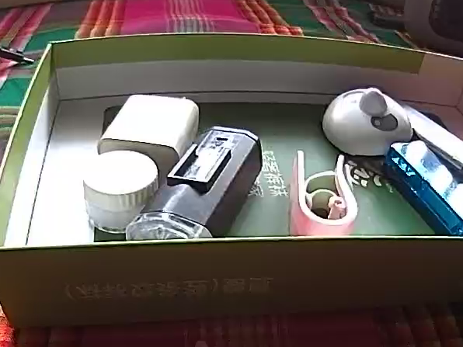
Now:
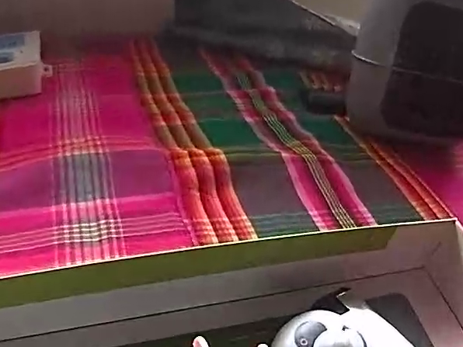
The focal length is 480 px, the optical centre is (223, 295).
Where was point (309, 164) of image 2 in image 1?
hidden
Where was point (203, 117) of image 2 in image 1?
[286, 15]
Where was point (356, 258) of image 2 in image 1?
[395, 76]
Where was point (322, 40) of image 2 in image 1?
out of view
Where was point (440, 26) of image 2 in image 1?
out of view
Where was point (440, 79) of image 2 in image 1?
out of view
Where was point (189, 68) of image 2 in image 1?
out of view
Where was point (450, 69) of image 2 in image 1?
out of view
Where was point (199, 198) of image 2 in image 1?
hidden
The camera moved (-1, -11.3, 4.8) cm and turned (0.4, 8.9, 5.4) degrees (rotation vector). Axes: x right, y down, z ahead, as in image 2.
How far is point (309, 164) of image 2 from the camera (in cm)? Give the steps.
Same point in image 1: hidden, so can't triangulate
Estimated depth ≈ 27.8 cm
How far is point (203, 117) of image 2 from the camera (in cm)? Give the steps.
Same point in image 1: (286, 15)
Lens distortion: too large to triangulate
Estimated depth ≈ 30.4 cm
